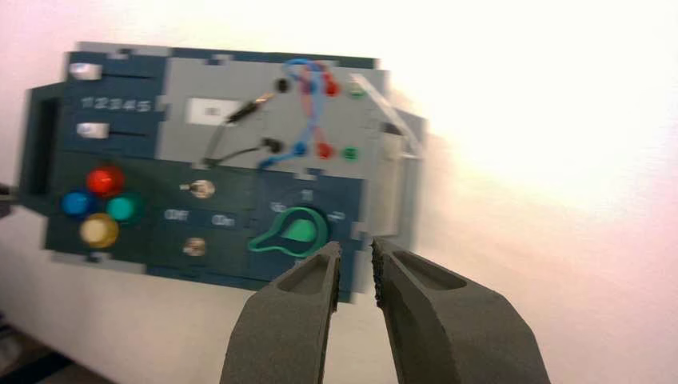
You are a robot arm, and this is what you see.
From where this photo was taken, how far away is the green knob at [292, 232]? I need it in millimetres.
I'd say 275 millimetres.

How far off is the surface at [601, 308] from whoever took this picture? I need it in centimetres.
Roughly 33.7 centimetres from the viewpoint.

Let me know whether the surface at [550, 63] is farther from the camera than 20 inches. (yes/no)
No.

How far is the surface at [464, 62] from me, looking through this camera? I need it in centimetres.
That's 35.5 centimetres.

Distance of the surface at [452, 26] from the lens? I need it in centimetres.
35.7 centimetres, roughly.

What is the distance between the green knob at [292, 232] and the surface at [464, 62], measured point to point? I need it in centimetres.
25.2 centimetres or so.

